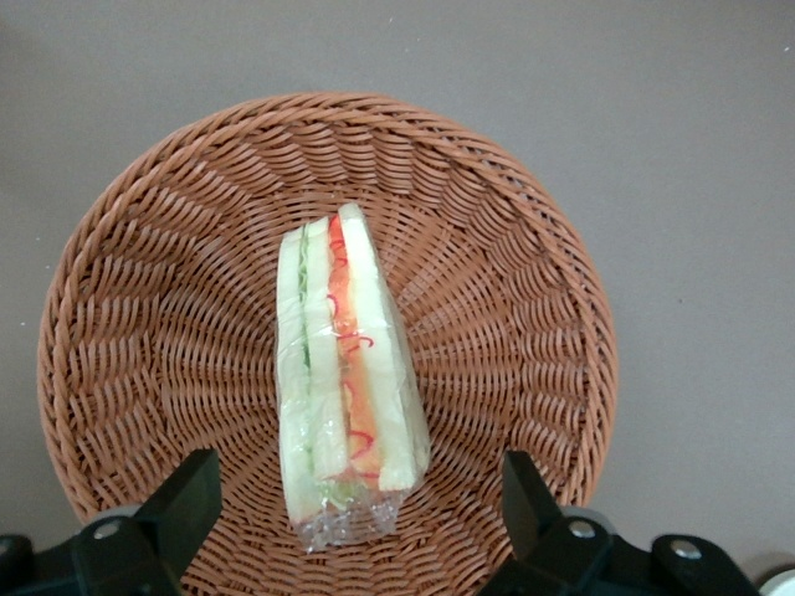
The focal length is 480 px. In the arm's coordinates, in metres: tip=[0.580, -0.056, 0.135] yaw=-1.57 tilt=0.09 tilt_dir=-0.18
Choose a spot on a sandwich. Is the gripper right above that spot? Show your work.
Sandwich: pixel (348, 386)
Where the gripper would land: (366, 447)
Offset right in the image: about -0.008 m
Offset up in the image: about 0.018 m
Image right, in the arm's axes = (cos(yaw), sin(yaw)) = (cos(-1.57), sin(-1.57)) = (0.001, -1.000)
Image up, in the arm's axes = (-sin(yaw), cos(yaw)) = (1.000, 0.001)
Move = offset right * image right + offset up * image up = -0.008 * (0.001, -1.000) + 0.018 * (1.000, 0.001) = (0.018, 0.008) m
Goal = tip + move = (0.580, -0.056) + (0.018, 0.008) = (0.598, -0.048) m
Length of the move = sqrt(0.018^2 + 0.008^2) = 0.01970 m
Lined up (within 0.02 m)? 0.01970 < 0.02, so yes
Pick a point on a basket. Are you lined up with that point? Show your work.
Basket: pixel (124, 311)
Where the gripper would land: (366, 447)
Offset right in the image: about -0.138 m
Offset up in the image: about 0.042 m
Image right, in the arm's axes = (cos(yaw), sin(yaw)) = (cos(-1.57), sin(-1.57)) = (0.001, -1.000)
Image up, in the arm's axes = (-sin(yaw), cos(yaw)) = (1.000, 0.001)
Move = offset right * image right + offset up * image up = -0.138 * (0.001, -1.000) + 0.042 * (1.000, 0.001) = (0.042, 0.138) m
Goal = tip + move = (0.580, -0.056) + (0.042, 0.138) = (0.622, 0.082) m
Length of the move = sqrt(0.042^2 + 0.138^2) = 0.144 m
Lined up (within 0.02 m)? 0.144 >= 0.02, so no
